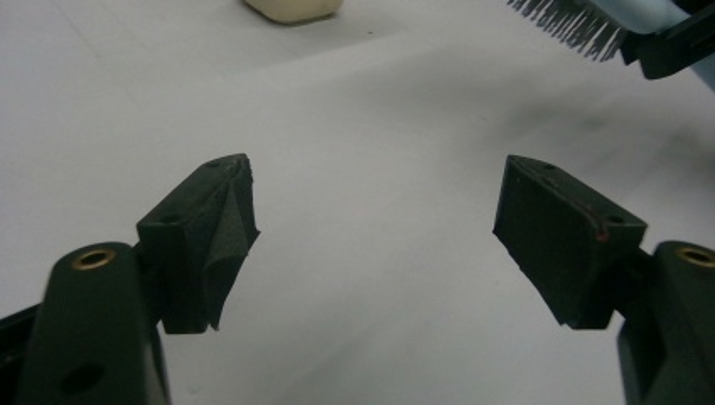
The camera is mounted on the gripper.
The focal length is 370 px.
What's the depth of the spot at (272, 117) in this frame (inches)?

Somewhere near 9.0 inches.

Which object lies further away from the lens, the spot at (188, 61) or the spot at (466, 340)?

The spot at (188, 61) sits farther back.

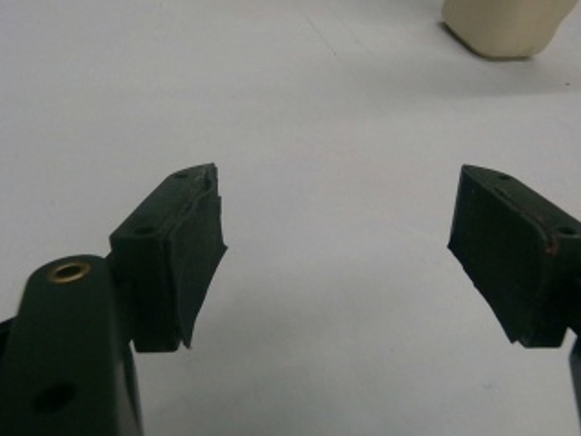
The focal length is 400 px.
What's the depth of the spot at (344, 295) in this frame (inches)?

Somewhere near 6.2 inches.

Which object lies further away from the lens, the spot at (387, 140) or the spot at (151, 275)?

The spot at (387, 140) sits farther back.

